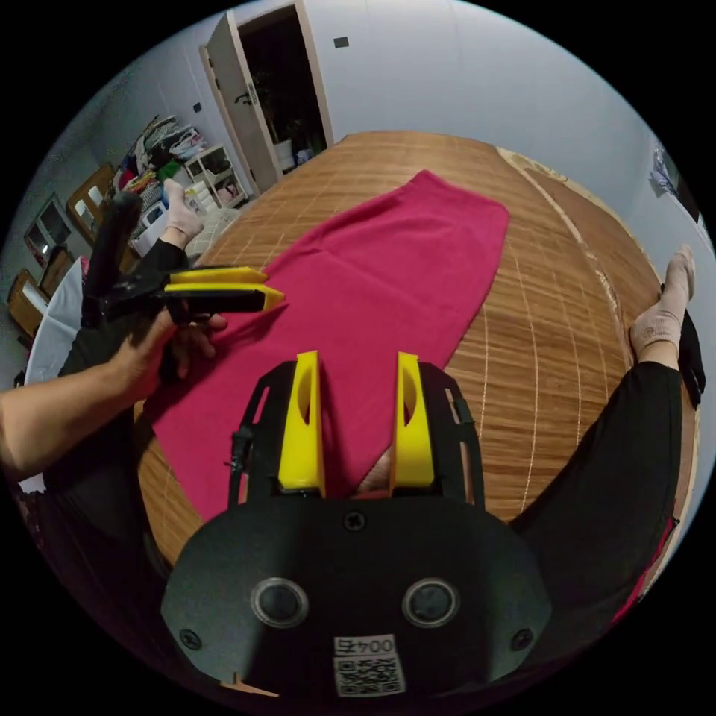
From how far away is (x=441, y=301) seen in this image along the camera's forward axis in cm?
23.5

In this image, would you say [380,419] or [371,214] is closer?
[380,419]

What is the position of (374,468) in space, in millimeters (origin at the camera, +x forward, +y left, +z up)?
(190, -15, -104)

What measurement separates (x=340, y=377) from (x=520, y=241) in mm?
430

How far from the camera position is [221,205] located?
1723 millimetres

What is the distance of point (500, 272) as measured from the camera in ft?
0.870

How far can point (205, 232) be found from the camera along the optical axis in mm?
539

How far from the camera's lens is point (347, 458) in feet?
0.617

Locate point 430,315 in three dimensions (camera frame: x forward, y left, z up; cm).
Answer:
(23.1, -8.3, 5.6)

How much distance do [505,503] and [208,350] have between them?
40.7 centimetres

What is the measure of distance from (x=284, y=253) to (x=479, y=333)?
311 millimetres

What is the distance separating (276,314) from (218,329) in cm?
8.9

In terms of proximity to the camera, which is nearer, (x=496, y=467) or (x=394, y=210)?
(x=496, y=467)

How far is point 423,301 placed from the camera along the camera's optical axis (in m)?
0.241

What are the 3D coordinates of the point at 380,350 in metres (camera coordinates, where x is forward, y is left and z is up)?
(0.225, -0.023, 0.014)

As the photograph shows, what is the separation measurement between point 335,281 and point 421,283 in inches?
4.50

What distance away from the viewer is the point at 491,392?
0.667 ft

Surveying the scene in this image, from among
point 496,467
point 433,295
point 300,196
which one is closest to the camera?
point 496,467

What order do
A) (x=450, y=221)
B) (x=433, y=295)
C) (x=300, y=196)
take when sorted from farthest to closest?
(x=300, y=196) > (x=450, y=221) > (x=433, y=295)

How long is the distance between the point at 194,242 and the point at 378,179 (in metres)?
0.636

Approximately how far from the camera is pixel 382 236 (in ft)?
0.965

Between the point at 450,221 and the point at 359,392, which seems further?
the point at 450,221

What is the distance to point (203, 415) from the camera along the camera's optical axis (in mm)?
220
